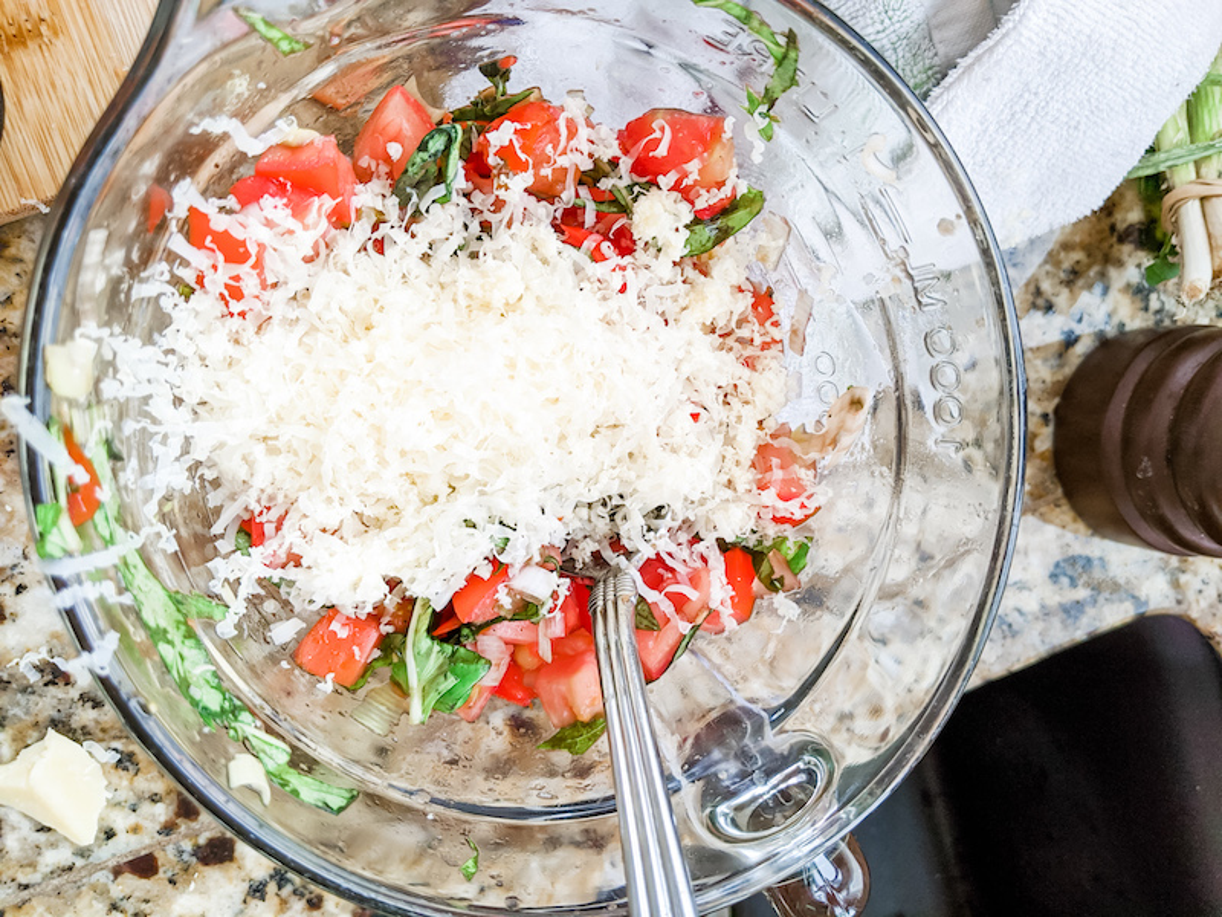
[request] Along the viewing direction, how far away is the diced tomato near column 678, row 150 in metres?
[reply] About 0.281 m.
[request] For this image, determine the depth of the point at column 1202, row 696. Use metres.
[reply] About 0.371 m.
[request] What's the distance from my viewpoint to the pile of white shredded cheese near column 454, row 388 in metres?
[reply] About 0.263 m.
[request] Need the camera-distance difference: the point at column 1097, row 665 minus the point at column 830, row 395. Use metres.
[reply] About 0.067 m.
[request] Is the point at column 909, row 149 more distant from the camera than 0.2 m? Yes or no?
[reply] Yes.
